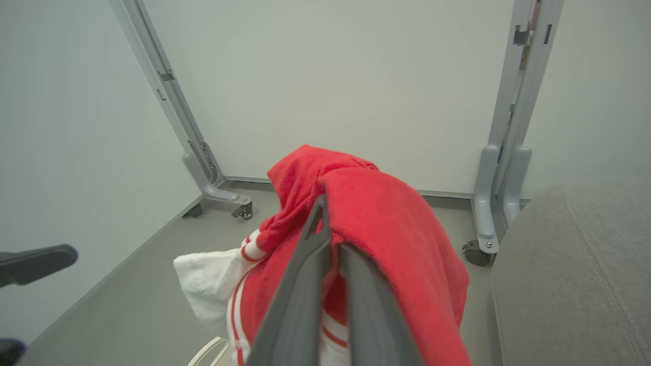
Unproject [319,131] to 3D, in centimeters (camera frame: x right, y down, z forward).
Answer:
(-2.4, -22.2, 78.9)

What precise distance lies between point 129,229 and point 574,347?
99.4cm

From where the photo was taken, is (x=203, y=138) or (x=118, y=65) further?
(x=203, y=138)

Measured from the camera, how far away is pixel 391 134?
28.13 inches

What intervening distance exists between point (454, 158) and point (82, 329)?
3.902ft

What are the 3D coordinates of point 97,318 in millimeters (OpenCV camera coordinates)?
(-690, 356, 701)

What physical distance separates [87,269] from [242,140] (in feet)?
1.996

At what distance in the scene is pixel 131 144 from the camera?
0.717 m

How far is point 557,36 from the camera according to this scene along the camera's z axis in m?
0.467

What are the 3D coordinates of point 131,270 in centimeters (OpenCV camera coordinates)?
(-68.4, 24.5, 83.9)

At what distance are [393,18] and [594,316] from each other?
24.75 inches

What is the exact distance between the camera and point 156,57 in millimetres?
783

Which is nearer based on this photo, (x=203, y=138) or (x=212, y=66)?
(x=212, y=66)

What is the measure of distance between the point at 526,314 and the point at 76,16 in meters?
1.086

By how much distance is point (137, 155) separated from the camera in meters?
0.739

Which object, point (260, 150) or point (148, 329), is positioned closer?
point (148, 329)

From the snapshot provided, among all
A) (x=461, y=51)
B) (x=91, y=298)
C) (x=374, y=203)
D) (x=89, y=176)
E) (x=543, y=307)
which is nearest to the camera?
(x=374, y=203)

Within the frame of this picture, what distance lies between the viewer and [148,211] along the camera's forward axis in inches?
31.21

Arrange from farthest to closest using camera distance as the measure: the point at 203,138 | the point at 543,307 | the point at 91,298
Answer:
the point at 203,138 > the point at 91,298 > the point at 543,307

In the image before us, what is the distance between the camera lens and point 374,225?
8.4 centimetres

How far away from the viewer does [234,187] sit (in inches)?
44.45

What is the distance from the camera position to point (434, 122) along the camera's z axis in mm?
656

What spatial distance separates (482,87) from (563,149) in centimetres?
25.5
